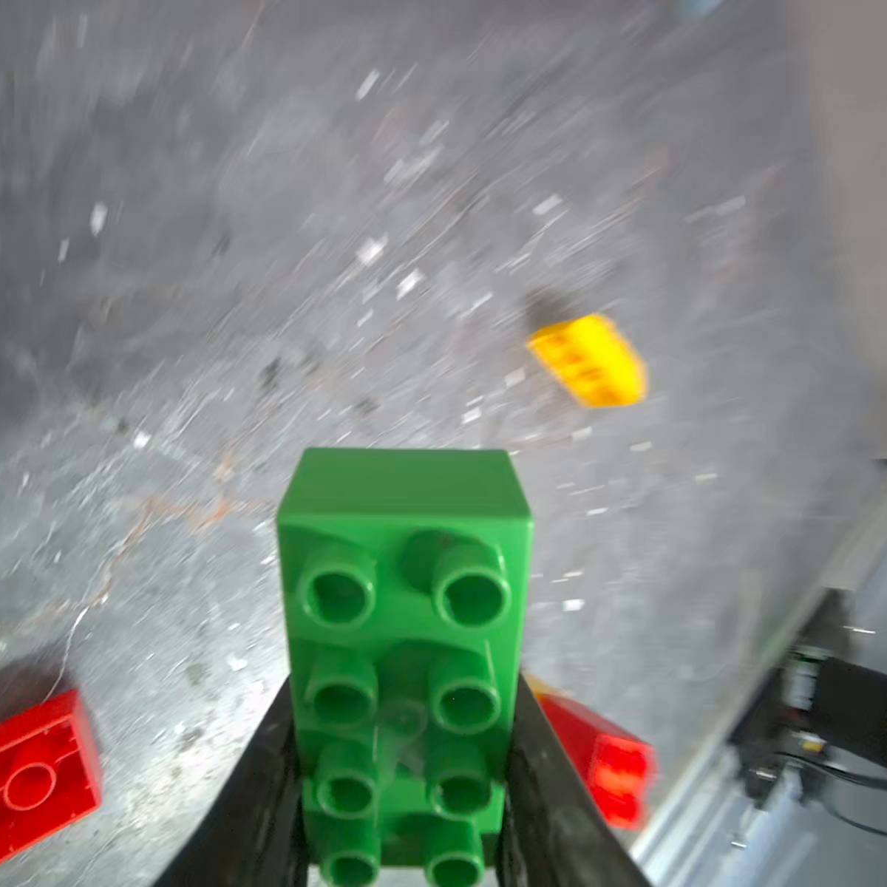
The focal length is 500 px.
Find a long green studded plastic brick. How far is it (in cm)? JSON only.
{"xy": [404, 528], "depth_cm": 5.9}
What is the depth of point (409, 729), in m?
0.07
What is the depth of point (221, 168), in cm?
20.4
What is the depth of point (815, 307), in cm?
46.7
